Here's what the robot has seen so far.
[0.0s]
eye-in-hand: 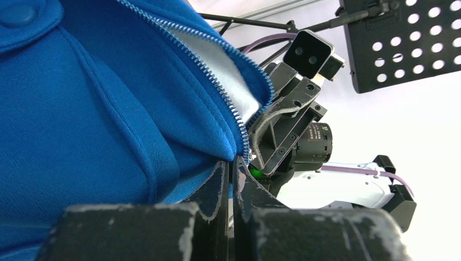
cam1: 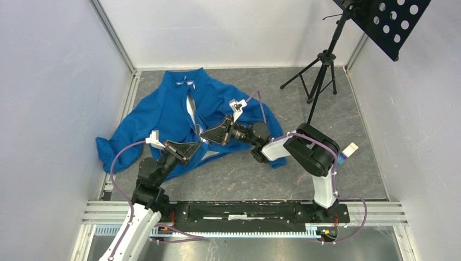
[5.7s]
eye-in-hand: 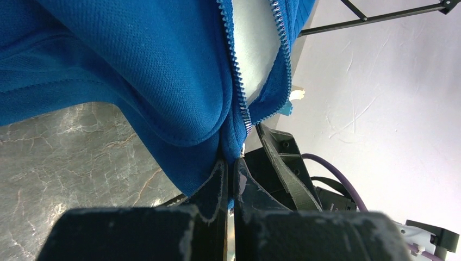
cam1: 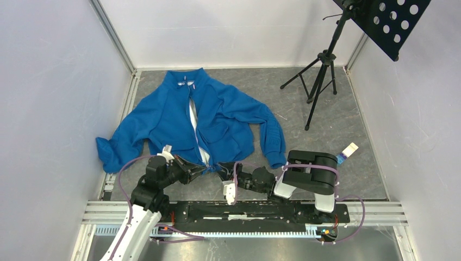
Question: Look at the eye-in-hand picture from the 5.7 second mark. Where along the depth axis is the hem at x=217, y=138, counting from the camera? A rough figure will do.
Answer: 128 mm

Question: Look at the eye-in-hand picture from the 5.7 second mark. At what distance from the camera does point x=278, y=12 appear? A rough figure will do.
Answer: 113 mm

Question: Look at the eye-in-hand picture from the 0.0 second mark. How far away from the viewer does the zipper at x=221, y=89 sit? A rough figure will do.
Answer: 134 mm

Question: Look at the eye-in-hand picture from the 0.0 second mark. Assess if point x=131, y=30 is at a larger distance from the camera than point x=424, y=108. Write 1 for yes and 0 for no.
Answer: 0

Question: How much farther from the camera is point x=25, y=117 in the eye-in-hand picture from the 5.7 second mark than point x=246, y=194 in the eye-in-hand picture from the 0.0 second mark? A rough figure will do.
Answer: 25 mm

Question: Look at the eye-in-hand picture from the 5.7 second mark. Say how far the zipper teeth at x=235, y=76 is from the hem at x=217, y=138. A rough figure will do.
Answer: 35 mm

